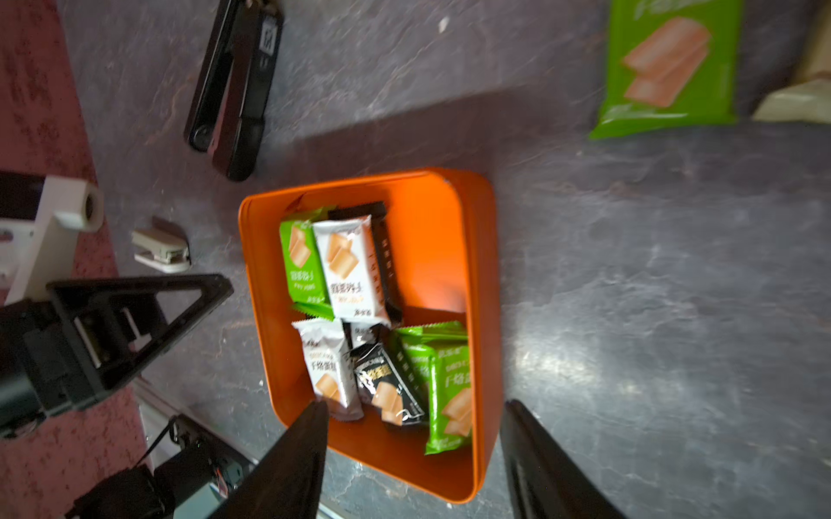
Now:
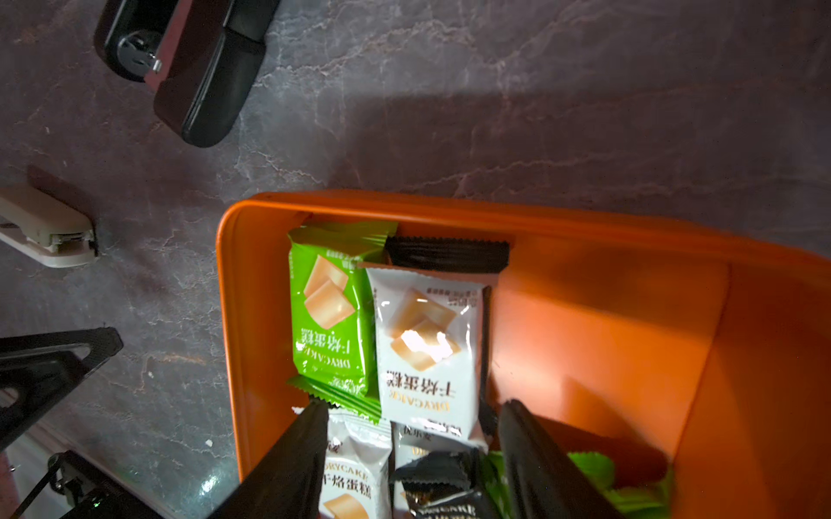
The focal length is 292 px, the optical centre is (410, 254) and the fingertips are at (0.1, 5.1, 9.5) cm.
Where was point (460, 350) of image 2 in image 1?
[359, 261]
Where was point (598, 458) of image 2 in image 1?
[453, 322]
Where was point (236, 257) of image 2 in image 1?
[251, 236]
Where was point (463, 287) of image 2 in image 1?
[354, 225]
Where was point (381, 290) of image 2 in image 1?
[319, 236]
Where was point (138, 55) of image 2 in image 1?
[204, 138]
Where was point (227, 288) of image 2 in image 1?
[247, 255]
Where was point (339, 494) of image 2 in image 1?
[321, 375]
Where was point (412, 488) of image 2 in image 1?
[352, 354]
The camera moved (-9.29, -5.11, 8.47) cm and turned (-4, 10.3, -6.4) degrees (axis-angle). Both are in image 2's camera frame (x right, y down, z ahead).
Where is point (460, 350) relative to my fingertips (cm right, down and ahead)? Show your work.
Same point in image 1: (359, 261)
Lens distortion: small
With the camera's turn undone = (359, 261) rotated by (4, -10.3, 6.4) degrees = (303, 231)
Parallax in x = 303 - 460 = -157 px
Pixels from centre = 303 - 410 = -107 px
Depth = (focal length * move right - pixels from centre * move ahead) / parallax = (292 * (-9.29) - (-107) * 8.47) / (-157) = (-2712.68 - (-906.29)) / (-157) = -1806.39 / (-157) = 11.5 cm
Right of the camera: about 2.0 cm
Down from the camera: about 3.5 cm
Offset = (right, down, depth) - fingertips = (2.0, 3.5, 11.5) - (0.1, 5.1, 9.5) = (1.9, -1.6, 2.0) cm
Would closing now pinch that exact spot? no
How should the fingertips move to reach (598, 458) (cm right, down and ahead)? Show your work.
Same point in image 1: (453, 322)
Lens distortion: small
With the camera's turn undone = (453, 322) rotated by (4, -10.3, 6.4) degrees = (394, 302)
Parallax in x = 394 - 598 = -204 px
Pixels from centre = 394 - 410 = -16 px
Depth = (focal length * move right - pixels from centre * move ahead) / parallax = (292 * (-9.29) - (-16) * 8.47) / (-204) = (-2712.68 - (-135.52)) / (-204) = -2577.16 / (-204) = 12.6 cm
Right of the camera: about 8.1 cm
Down from the camera: about 8.3 cm
Offset = (right, down, depth) - fingertips = (8.1, 8.3, 12.6) - (0.1, 5.1, 9.5) = (8.0, 3.2, 3.1) cm
Would closing now pinch that exact spot? no
